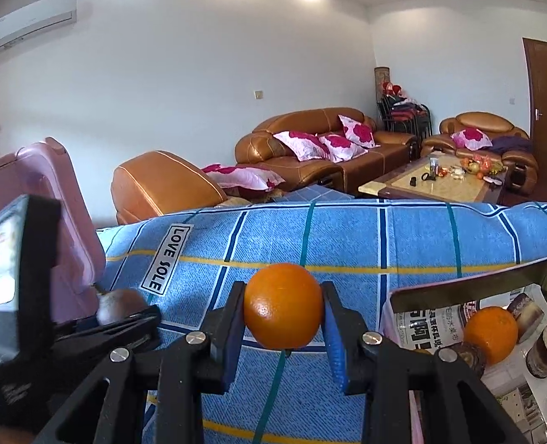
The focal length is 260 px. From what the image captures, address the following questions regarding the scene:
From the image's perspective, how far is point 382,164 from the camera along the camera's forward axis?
2345 mm

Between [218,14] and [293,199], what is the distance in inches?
82.77

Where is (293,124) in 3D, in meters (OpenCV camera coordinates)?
(0.198, -0.977, 2.459)

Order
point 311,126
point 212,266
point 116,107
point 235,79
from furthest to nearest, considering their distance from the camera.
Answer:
1. point 311,126
2. point 235,79
3. point 116,107
4. point 212,266

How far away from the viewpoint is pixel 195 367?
68 mm

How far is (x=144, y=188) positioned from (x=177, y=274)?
0.819 m

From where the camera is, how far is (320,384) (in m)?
0.154

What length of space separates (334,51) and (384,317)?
374.3 cm

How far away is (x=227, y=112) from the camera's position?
2.276 m

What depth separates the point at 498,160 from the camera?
186.3 centimetres

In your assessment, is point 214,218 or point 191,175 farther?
point 191,175

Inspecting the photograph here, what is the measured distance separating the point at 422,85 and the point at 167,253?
4311mm

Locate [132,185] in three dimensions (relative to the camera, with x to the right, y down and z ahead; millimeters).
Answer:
(-624, -161, 1016)

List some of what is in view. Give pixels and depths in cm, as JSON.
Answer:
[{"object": "cluttered coffee table", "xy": [434, 180], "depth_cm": 134.0}, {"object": "orange", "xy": [283, 306], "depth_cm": 9.8}]

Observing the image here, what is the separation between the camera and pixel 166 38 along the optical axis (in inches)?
66.67

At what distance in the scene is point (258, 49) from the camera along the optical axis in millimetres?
2276

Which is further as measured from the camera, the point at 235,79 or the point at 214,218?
the point at 235,79

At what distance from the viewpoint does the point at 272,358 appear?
0.590ft
